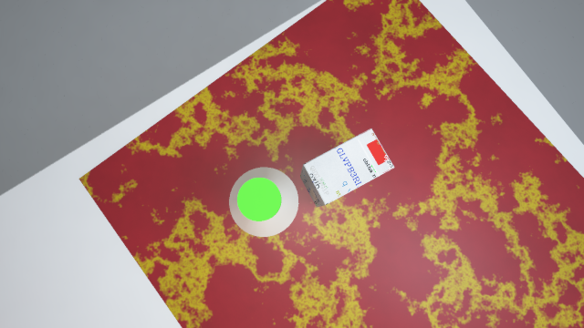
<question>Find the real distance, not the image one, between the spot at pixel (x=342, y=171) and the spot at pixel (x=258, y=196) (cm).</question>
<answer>Approximately 8.0 cm.</answer>
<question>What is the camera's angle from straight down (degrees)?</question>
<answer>Approximately 9°.</answer>
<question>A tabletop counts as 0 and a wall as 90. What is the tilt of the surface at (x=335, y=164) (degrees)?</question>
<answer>Approximately 0°.</answer>
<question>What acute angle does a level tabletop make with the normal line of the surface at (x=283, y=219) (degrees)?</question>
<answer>Approximately 30°.</answer>
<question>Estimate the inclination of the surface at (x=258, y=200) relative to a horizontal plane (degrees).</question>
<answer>Approximately 0°.</answer>
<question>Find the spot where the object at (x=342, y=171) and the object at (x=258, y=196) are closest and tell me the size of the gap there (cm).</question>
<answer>Approximately 1.4 cm.</answer>
